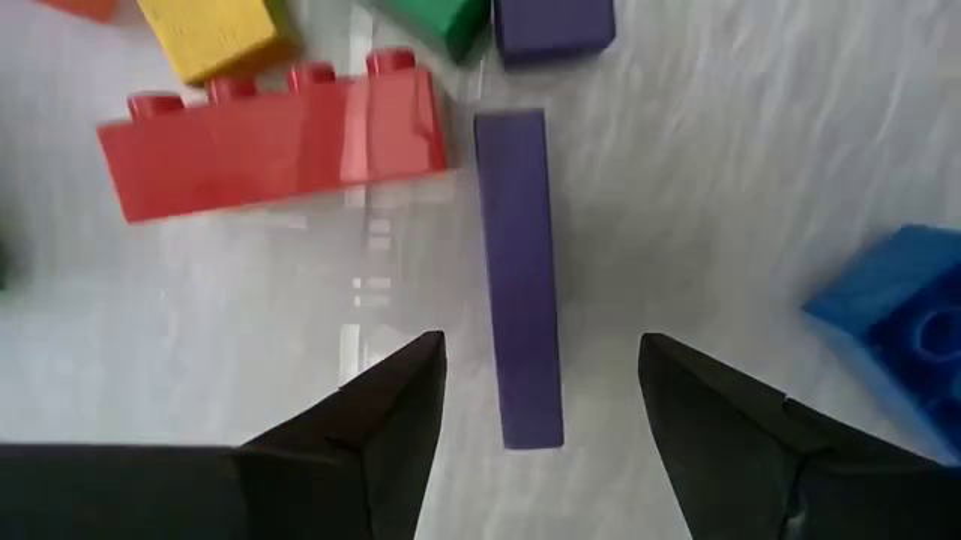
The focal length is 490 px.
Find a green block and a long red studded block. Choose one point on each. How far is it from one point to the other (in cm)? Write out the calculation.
Green block: pixel (445, 21), depth ≈ 8.7 cm
Long red studded block: pixel (338, 134), depth ≈ 9.0 cm
Gap in the image plane ≈ 2.8 cm
Depth gap = 9.0 - 8.7 = 0.3 cm
Distance = √(gap in the image plane² + depth gap²) = √(2.8² + 0.3²) = 2.8 cm
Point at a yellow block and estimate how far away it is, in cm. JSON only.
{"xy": [225, 36], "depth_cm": 10.0}
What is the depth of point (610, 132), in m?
0.12
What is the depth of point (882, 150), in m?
0.12
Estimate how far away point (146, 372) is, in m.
0.14
